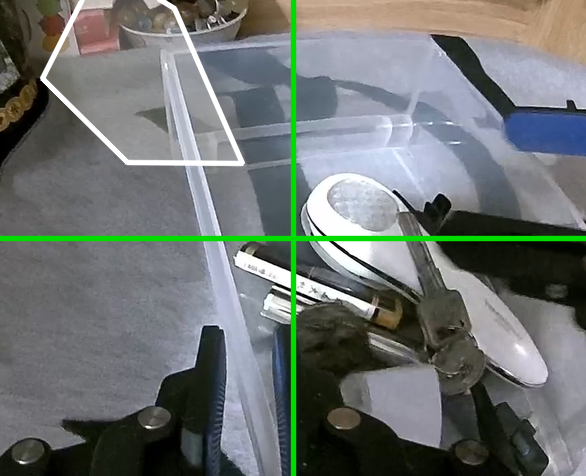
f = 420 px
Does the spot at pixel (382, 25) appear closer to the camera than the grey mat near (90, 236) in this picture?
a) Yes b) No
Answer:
b
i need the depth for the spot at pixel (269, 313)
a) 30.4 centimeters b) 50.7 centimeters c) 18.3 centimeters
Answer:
c
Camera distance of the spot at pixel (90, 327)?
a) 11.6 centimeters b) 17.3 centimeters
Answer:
b
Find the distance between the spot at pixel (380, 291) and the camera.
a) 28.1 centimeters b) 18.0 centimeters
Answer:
b
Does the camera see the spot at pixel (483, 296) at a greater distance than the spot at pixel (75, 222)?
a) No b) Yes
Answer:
a
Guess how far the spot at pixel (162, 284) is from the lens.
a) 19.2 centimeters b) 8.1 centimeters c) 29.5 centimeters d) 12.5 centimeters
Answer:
a
